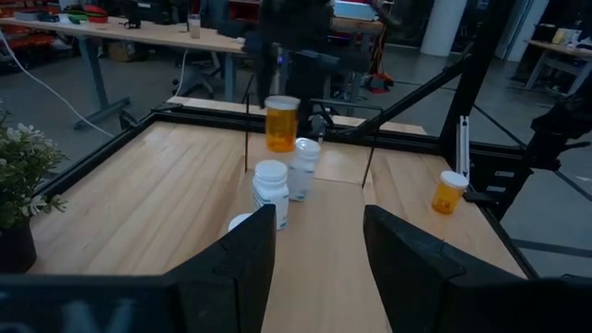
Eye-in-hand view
### If a tool sweeps the orange bottle at [280, 104] rightward in the camera image, does the orange bottle at [280, 104] get closer to the white cap at [457, 181]?
Yes.

### If x increases rightward in the image, is the image x of the white cap at [457, 181] minus the image x of the orange bottle at [280, 104] negative or positive?
Positive.

